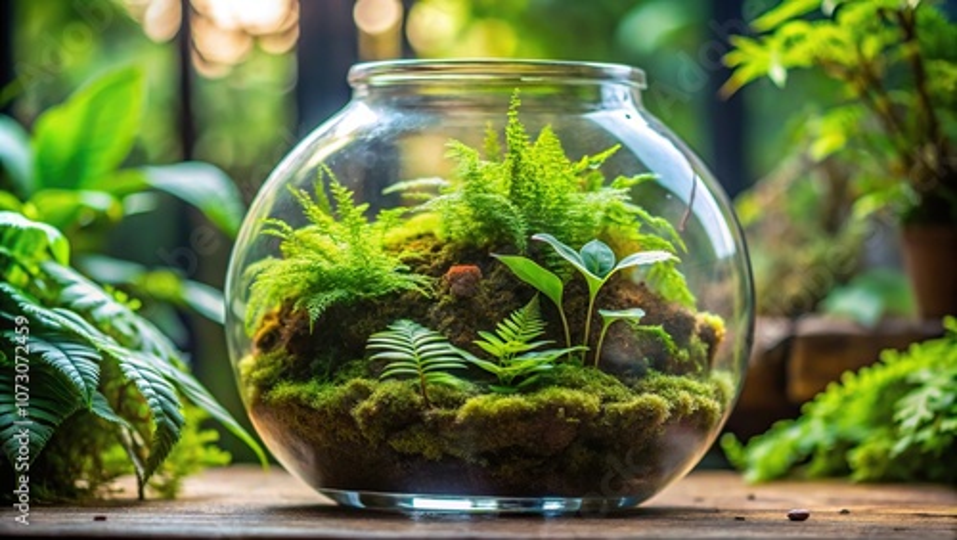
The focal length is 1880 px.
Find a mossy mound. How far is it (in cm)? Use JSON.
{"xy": [494, 435], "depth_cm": 85.7}
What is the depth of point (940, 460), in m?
1.169
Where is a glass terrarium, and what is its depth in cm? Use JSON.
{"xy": [489, 295], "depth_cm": 87.6}
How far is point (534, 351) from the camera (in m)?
0.864
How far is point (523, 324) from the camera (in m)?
0.856
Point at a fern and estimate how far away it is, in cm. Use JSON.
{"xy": [546, 200], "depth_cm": 88.8}
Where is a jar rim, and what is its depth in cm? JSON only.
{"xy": [494, 71], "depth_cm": 92.8}
